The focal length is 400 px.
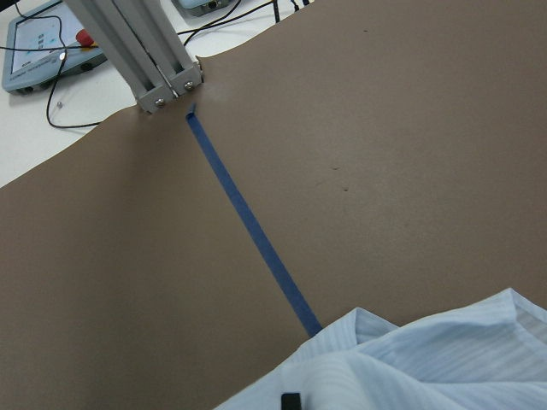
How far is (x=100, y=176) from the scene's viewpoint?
0.375 meters

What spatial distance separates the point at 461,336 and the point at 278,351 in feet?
0.358

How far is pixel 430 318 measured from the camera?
234 millimetres

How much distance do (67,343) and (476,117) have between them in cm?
35.1

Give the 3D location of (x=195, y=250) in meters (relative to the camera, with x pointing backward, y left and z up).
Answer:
(-0.306, 0.061, -0.036)

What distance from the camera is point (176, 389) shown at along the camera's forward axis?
25.7cm

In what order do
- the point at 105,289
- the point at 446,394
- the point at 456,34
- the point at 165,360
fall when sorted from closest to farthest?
the point at 446,394
the point at 165,360
the point at 105,289
the point at 456,34

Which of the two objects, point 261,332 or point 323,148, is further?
point 323,148

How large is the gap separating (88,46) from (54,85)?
0.084 m

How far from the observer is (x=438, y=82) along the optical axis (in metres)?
0.323

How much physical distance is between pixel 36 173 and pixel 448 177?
38.6 cm

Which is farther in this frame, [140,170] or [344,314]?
[140,170]

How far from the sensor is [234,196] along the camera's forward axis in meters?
0.321

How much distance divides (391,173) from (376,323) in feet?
0.363

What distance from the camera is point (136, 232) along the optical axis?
33.0 centimetres

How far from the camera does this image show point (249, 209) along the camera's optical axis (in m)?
0.311

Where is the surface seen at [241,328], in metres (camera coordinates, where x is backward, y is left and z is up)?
(-0.265, 0.022, -0.084)

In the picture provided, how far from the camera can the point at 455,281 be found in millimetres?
244

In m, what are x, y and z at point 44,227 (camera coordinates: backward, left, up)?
(-0.362, 0.211, -0.022)

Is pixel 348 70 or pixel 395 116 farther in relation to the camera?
pixel 348 70

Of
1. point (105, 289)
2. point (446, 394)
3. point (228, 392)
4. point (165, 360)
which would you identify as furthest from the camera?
point (105, 289)

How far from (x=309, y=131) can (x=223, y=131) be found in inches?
3.20

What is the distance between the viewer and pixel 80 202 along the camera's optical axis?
365 millimetres
